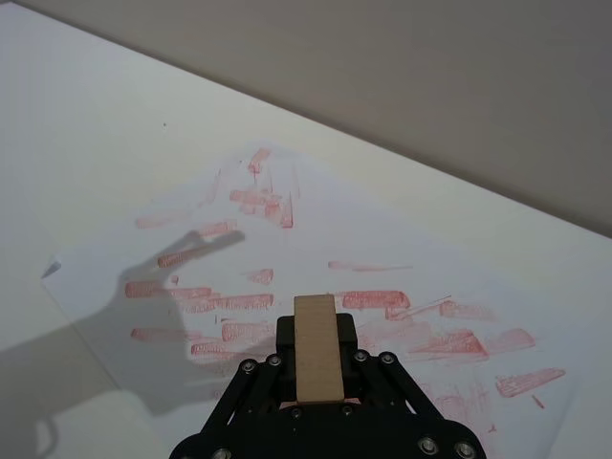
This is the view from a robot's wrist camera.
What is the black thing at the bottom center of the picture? It is a robot-style gripper.
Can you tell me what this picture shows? A black gripper with a tan block at its center is over a white sheet of paper covered in smeared red marks, lying on a white surface.
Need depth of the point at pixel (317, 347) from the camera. 14.4 cm or so.
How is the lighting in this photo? Rather dim, with soft shadows.
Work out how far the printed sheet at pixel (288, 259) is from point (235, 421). About 15.4 cm.
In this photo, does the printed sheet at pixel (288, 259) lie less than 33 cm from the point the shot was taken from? yep
